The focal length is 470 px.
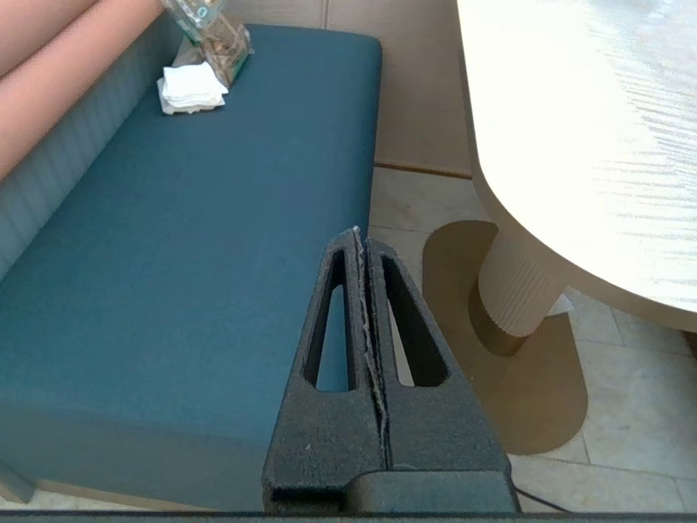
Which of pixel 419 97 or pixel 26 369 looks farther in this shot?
pixel 419 97

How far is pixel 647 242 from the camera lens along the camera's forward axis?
39.7 cm

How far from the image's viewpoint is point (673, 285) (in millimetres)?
366

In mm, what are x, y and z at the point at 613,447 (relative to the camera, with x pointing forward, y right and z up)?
(1147, 620, -437)

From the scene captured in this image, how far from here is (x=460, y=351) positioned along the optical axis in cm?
124.9

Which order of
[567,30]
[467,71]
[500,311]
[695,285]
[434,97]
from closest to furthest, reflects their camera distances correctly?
[695,285]
[467,71]
[567,30]
[500,311]
[434,97]

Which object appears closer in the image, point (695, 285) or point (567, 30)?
point (695, 285)

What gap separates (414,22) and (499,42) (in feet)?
3.091

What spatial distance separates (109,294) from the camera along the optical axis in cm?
68.3

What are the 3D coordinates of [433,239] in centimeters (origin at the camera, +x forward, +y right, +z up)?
(154.6, 26.9, 7.0)

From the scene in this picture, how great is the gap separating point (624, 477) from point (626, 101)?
35.70 inches

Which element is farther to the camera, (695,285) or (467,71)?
(467,71)

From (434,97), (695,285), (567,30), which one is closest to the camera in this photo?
(695,285)

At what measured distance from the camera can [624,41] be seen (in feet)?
2.338

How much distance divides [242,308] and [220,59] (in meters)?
0.709

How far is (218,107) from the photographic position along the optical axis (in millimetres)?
1075

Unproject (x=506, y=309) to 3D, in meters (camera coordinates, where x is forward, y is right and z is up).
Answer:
(1.149, 0.372, -0.115)

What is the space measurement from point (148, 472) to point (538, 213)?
645 millimetres

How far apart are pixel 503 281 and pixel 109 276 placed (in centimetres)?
83.3

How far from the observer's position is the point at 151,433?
0.575 m

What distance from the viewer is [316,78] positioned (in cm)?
121.4

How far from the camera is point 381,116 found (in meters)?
1.738

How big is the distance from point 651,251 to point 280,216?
578mm
